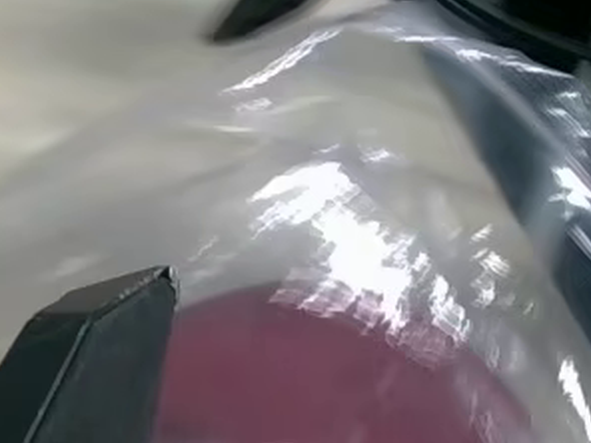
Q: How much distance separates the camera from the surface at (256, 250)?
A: 10.9 in
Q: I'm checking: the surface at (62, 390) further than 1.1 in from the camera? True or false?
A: true
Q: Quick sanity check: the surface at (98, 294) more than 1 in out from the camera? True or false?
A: true
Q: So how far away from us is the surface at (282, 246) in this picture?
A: 11.1 in
